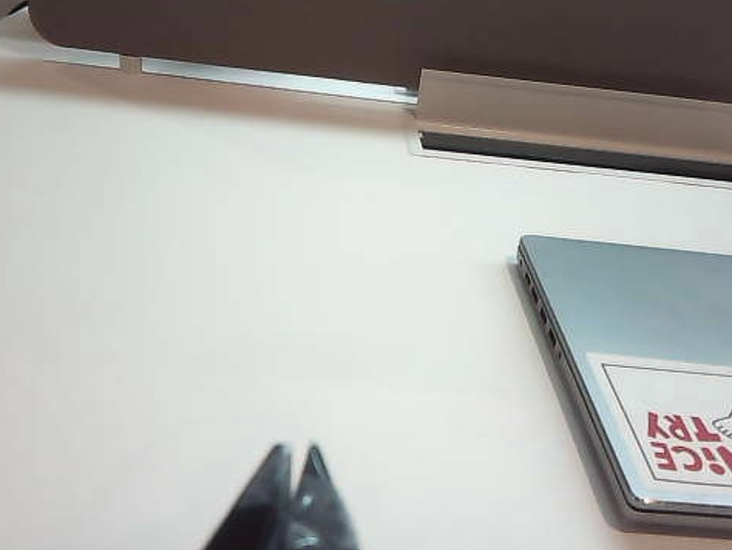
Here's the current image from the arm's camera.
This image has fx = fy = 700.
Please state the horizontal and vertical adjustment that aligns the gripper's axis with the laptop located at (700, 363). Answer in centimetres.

The gripper should go 19.1 cm to the right and 19.0 cm down.

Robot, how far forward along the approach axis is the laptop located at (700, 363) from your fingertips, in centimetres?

About 23.0 cm along the axis.

